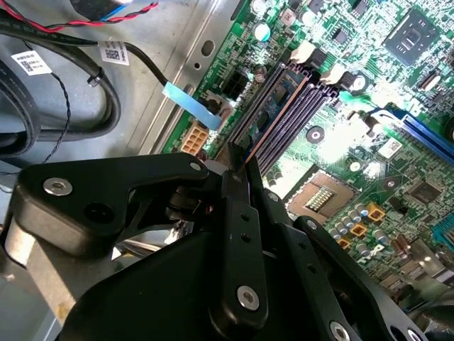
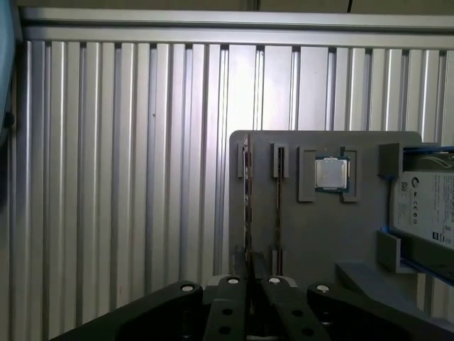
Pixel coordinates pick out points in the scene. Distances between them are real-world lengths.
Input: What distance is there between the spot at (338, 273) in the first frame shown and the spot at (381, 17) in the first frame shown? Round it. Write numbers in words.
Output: Thirteen centimetres
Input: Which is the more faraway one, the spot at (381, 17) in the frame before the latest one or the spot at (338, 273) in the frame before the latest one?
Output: The spot at (381, 17) in the frame before the latest one
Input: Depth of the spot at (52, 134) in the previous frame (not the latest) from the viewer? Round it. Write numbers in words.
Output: Seventeen centimetres
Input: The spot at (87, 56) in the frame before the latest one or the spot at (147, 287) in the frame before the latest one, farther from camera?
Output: The spot at (87, 56) in the frame before the latest one
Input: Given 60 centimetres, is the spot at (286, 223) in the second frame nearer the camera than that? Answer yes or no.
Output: Yes
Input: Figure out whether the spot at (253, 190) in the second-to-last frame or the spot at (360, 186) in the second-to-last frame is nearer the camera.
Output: The spot at (253, 190) in the second-to-last frame
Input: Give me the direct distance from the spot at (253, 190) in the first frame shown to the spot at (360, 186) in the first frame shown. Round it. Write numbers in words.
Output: Twelve centimetres
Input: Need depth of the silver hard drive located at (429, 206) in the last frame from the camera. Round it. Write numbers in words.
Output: Twenty-four centimetres
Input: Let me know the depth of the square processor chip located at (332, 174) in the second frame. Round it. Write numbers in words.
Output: Twenty-nine centimetres
